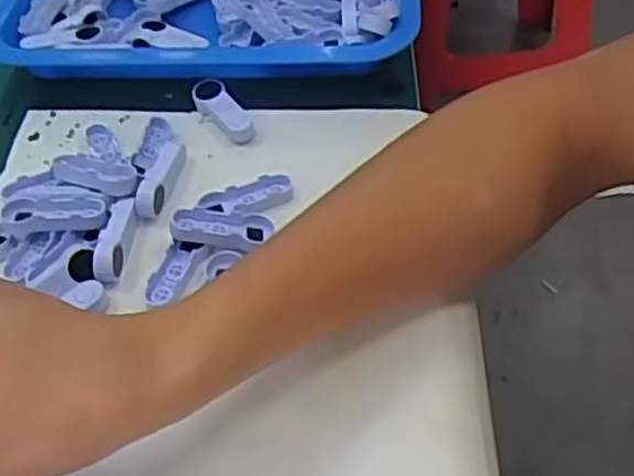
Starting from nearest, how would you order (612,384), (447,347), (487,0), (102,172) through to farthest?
(447,347), (102,172), (612,384), (487,0)

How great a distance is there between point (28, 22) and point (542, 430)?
0.877m

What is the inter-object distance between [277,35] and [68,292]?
0.680 ft

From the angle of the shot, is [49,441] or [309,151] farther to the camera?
[309,151]

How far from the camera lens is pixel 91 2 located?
0.517 metres

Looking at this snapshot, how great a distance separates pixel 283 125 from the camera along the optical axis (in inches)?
17.27

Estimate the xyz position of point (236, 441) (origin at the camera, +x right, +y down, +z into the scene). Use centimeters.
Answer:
(-3.2, 8.0, 31.7)

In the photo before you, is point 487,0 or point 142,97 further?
point 487,0

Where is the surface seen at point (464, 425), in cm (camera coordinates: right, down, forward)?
(5.9, 7.5, 32.2)

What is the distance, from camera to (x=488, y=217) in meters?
0.329

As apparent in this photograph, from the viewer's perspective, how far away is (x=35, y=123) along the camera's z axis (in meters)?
0.451

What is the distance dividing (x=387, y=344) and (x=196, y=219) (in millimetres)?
109

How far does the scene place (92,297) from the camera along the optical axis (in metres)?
0.359

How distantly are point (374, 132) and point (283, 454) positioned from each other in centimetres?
20.0

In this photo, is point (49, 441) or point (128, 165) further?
point (128, 165)

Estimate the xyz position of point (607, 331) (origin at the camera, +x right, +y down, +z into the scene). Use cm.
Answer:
(41.7, 13.4, 116.0)

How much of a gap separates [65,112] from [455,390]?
10.89 inches

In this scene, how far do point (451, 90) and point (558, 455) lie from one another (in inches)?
24.98

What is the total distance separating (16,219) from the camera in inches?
15.14

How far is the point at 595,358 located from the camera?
1.144 m

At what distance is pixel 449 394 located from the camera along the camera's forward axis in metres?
0.328

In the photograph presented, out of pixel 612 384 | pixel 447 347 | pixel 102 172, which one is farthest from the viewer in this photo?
pixel 612 384

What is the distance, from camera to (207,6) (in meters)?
0.514
